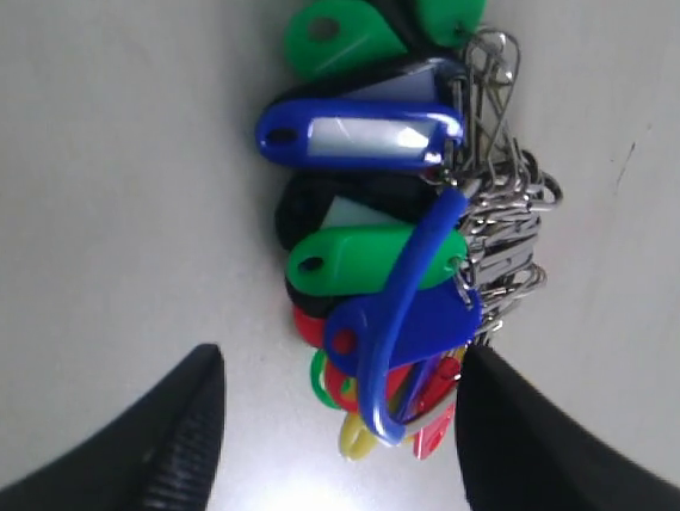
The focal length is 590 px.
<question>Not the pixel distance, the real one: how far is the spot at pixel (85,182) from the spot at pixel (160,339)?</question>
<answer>47 millimetres.</answer>
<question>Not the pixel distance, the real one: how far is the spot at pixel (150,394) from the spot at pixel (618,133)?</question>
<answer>193 millimetres.</answer>
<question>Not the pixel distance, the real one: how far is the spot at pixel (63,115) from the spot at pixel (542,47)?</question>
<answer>132 millimetres.</answer>
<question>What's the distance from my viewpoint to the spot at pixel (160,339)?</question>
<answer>148 millimetres.</answer>
